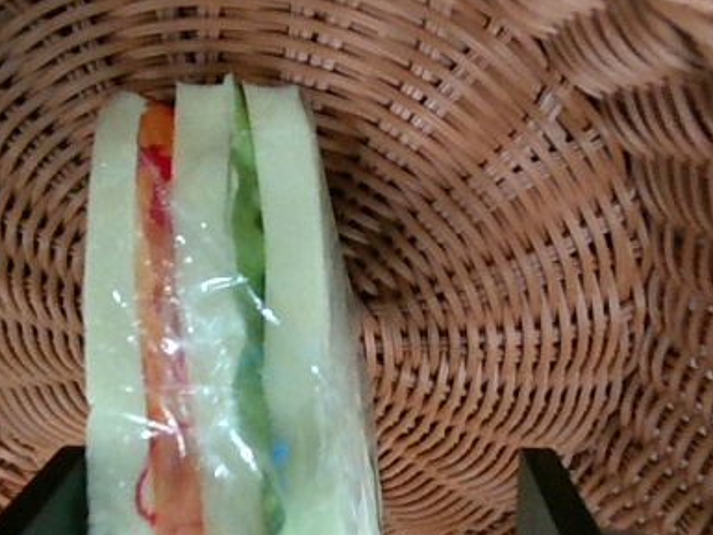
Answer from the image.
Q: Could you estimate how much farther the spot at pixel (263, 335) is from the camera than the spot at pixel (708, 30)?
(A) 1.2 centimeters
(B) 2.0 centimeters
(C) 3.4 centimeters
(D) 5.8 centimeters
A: (C) 3.4 centimeters
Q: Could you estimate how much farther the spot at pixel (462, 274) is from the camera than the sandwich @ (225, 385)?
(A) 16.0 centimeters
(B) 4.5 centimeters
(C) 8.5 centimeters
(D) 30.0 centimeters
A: (B) 4.5 centimeters
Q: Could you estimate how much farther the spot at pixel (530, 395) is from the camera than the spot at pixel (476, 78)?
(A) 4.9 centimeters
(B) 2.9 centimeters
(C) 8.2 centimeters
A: (A) 4.9 centimeters
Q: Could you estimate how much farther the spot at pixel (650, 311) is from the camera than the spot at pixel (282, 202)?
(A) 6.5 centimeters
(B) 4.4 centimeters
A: (B) 4.4 centimeters
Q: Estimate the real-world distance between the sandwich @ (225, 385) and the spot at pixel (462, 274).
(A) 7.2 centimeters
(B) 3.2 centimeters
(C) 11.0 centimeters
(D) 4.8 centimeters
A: (A) 7.2 centimeters
